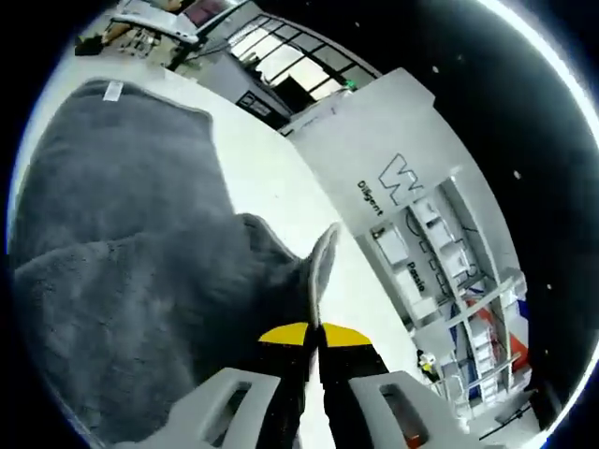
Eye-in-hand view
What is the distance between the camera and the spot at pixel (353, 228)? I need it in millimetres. The camera is 2641 millimetres from the spot at pixel (353, 228).
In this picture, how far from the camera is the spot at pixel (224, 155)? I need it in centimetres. That's 36.2 centimetres.
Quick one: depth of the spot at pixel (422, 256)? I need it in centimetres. About 235.1 centimetres from the camera.
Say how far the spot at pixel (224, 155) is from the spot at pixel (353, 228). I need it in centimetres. 240.2 centimetres or so.
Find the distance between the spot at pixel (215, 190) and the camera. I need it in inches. Roughly 10.9 inches from the viewpoint.
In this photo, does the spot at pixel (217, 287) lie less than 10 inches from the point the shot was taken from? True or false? True
